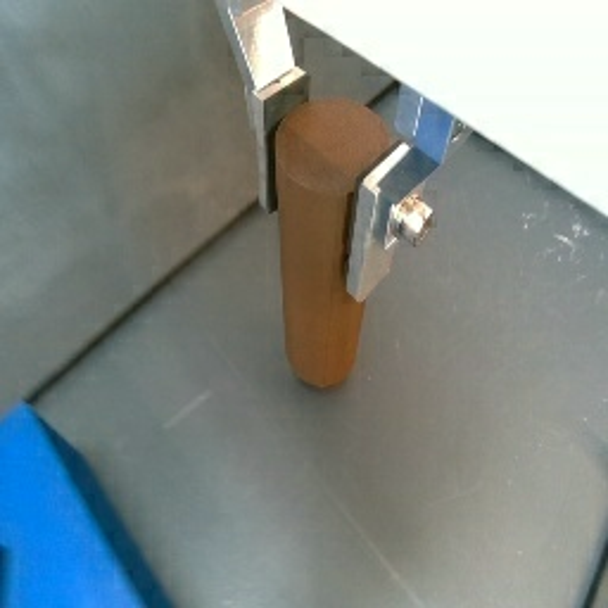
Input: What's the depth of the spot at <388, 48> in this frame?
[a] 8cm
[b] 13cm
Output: [a]
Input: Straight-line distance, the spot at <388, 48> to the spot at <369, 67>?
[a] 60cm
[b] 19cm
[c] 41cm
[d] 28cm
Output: [d]
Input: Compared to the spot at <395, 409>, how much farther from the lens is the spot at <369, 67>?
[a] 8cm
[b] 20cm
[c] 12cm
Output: [c]
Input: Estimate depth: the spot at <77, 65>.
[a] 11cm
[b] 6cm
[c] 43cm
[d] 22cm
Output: [d]
